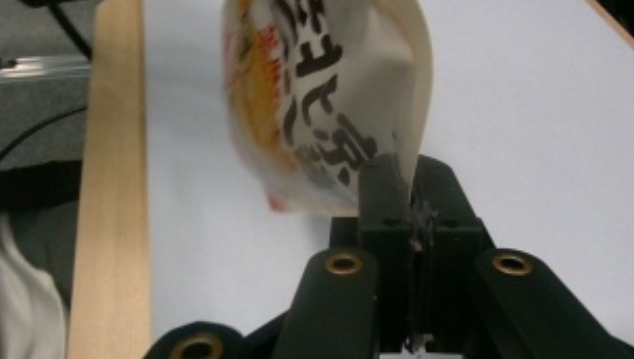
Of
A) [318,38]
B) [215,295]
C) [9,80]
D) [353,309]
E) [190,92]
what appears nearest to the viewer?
[353,309]

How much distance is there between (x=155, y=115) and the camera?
38.4cm

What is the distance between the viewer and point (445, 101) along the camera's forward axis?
0.407 m

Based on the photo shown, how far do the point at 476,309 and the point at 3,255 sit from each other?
1.282 feet

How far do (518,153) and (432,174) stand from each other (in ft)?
1.000

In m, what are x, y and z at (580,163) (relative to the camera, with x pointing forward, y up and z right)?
(0.366, 0.013, 0.225)

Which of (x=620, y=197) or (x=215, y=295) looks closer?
(x=215, y=295)

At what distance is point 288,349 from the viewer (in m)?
0.057

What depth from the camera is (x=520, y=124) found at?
1.286 feet

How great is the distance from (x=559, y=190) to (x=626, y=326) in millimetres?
110

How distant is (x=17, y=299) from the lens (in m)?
0.337

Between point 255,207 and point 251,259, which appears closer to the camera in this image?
point 251,259

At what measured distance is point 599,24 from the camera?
0.490 metres

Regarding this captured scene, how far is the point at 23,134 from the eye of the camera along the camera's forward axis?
3.856 feet

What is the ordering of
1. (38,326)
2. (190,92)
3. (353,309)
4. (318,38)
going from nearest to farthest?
(353,309) → (318,38) → (38,326) → (190,92)

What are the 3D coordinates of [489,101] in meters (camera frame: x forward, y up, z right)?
(0.409, 0.073, 0.161)

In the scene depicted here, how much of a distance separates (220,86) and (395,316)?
0.358 m

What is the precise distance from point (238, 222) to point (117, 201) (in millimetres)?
99

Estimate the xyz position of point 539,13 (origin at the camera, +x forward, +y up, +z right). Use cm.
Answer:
(49.6, 19.1, 25.6)

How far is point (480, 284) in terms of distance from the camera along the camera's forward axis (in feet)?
0.227

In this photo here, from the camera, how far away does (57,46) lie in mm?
1328

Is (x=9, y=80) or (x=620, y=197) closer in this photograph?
(x=620, y=197)

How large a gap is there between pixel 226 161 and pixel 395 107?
26.1 centimetres
